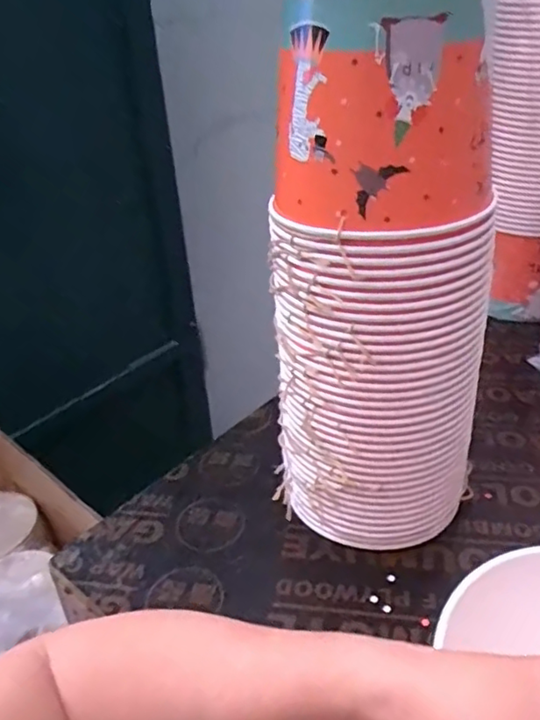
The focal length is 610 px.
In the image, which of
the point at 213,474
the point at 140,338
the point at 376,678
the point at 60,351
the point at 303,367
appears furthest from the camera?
the point at 140,338

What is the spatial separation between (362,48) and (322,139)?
56 mm

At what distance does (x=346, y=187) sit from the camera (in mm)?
379

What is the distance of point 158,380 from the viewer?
1.653m

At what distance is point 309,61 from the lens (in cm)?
37.1

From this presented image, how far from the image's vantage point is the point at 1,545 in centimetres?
107.4

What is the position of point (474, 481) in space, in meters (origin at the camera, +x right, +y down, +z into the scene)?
(0.201, 0.119, 0.596)

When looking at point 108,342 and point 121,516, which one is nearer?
point 121,516

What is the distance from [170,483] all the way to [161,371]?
1.049m

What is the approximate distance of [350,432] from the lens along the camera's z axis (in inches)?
18.45

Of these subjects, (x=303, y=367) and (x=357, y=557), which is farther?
(x=357, y=557)

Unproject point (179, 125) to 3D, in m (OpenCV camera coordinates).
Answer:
(-0.197, -0.507, 1.308)

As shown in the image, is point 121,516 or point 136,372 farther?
point 136,372

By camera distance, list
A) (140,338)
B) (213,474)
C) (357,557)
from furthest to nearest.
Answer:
1. (140,338)
2. (213,474)
3. (357,557)

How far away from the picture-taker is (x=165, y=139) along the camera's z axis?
133.7 centimetres

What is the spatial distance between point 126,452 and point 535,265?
1.234 metres

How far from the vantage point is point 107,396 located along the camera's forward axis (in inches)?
60.01

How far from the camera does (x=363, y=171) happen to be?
0.371m

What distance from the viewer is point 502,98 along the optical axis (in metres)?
0.715

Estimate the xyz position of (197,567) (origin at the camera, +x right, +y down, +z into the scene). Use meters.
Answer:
(-0.063, 0.180, 0.527)

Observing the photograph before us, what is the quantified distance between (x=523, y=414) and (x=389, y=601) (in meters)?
0.312

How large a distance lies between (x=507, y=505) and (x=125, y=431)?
4.089 ft

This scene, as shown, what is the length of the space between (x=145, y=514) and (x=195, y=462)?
0.277 ft
